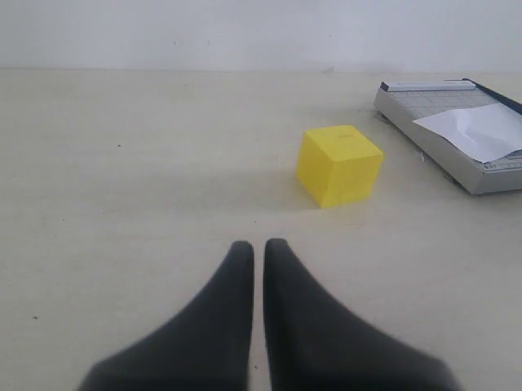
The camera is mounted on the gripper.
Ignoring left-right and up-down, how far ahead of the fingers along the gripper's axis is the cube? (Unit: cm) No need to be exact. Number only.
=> 25
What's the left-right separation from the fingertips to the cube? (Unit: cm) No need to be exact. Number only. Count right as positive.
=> 7
